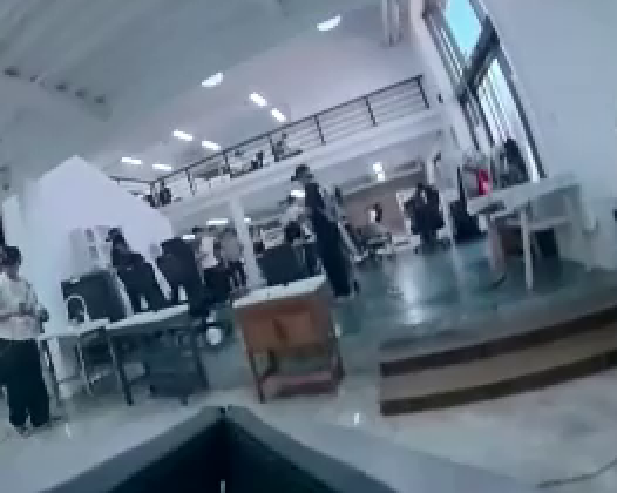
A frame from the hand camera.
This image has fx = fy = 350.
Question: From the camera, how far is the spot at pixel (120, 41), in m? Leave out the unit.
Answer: 2.077

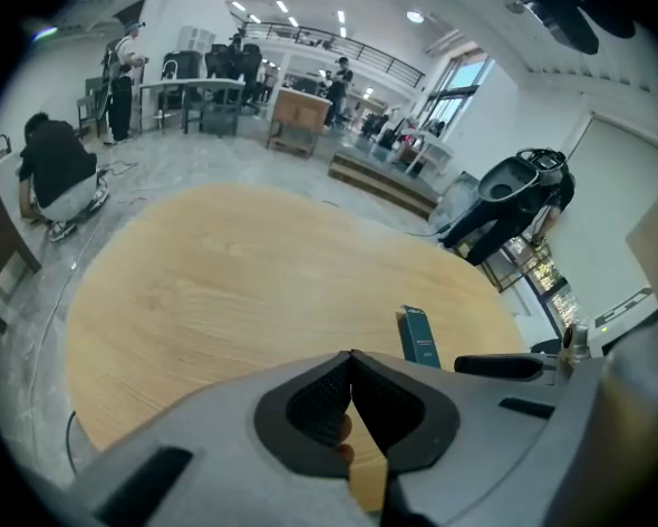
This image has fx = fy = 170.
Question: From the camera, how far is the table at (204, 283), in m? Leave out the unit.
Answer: 0.177

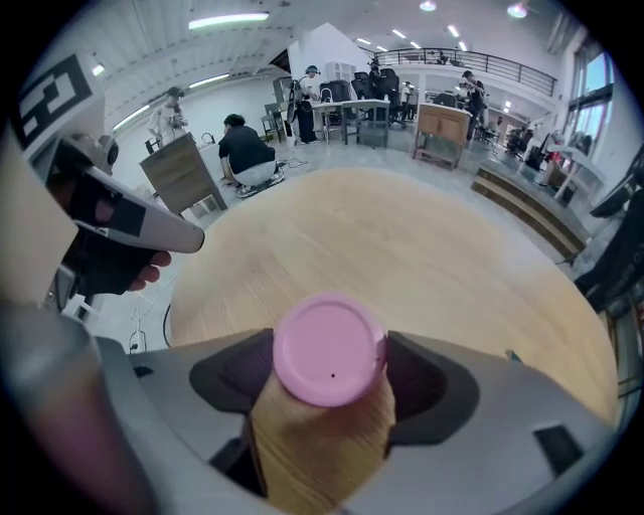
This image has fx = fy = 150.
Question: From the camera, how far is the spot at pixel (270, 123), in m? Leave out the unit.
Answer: 3.363

